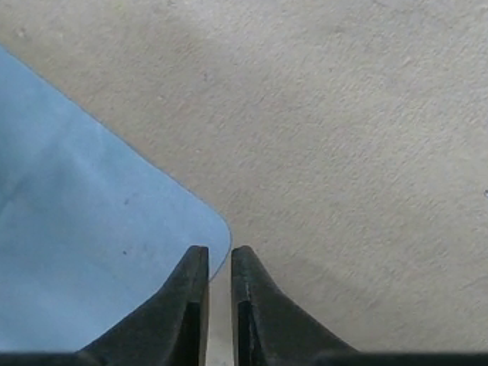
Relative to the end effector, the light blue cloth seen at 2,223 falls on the left.
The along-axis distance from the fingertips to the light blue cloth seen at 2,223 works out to 1.2 in.
